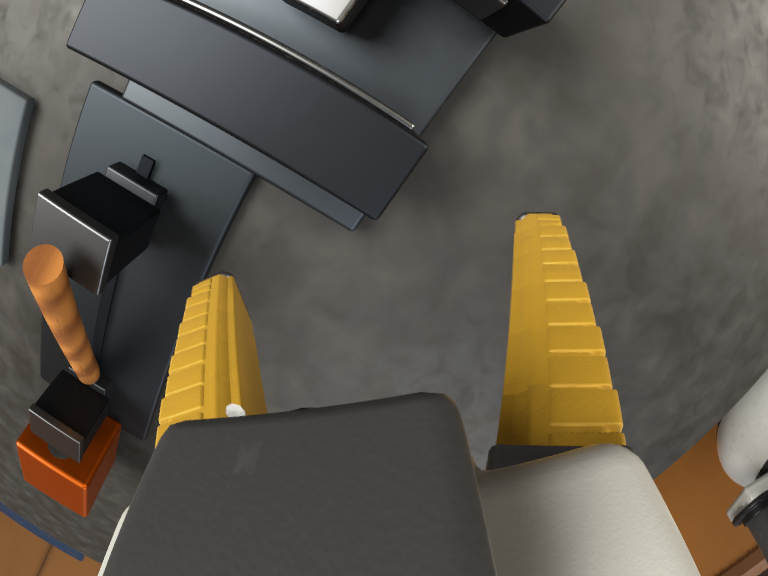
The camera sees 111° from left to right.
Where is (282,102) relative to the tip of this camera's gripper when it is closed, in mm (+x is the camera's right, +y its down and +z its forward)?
(-43, -76, -6)

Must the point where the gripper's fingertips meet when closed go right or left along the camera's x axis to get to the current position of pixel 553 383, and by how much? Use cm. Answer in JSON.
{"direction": "right", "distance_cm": 3.7}

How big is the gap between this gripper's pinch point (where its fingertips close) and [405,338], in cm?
17.4

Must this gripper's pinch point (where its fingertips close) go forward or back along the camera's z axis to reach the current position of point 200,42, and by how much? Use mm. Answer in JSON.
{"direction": "back", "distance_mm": 23}

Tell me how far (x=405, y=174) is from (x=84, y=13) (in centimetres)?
19.5

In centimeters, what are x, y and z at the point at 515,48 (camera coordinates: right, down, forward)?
(8.9, -16.3, 22.7)

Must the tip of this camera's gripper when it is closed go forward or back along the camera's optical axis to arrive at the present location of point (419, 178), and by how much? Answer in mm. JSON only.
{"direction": "forward", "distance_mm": 102}

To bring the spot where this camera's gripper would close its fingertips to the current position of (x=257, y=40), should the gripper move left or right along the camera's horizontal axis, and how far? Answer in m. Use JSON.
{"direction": "left", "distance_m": 0.054}

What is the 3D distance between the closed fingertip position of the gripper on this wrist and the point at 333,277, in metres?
0.141

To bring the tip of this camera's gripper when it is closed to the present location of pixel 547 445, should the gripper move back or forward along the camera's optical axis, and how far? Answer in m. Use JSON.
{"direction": "back", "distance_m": 0.110}

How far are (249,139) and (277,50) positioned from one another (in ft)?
0.149

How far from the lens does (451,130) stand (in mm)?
255

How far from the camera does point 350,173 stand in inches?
7.09

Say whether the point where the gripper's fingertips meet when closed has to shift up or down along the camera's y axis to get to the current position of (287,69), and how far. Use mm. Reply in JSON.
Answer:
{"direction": "up", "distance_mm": 90}

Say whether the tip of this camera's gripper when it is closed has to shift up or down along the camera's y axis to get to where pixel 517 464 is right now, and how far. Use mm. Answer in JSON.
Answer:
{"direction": "down", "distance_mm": 33}

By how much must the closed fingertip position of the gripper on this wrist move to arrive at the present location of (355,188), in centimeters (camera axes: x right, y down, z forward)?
(-1.0, -3.9, 1.4)

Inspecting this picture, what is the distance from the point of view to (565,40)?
222 mm

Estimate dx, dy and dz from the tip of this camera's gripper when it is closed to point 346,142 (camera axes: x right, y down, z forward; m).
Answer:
(-0.014, -0.059, 0.004)

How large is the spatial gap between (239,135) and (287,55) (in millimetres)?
45

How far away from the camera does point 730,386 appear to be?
398 mm
